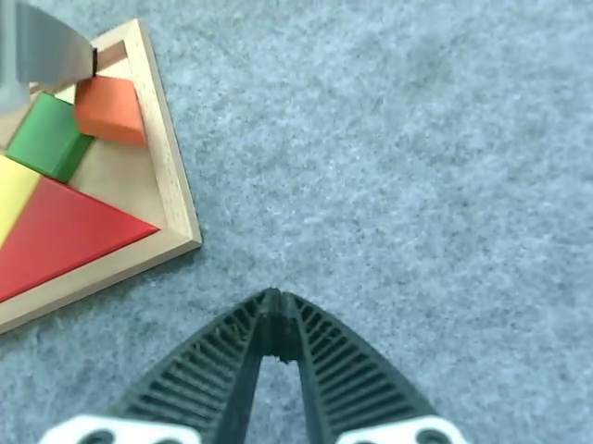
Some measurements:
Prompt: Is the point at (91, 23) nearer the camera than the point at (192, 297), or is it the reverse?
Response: The point at (192, 297).

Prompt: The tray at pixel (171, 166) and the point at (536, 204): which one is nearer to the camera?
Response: The point at (536, 204).

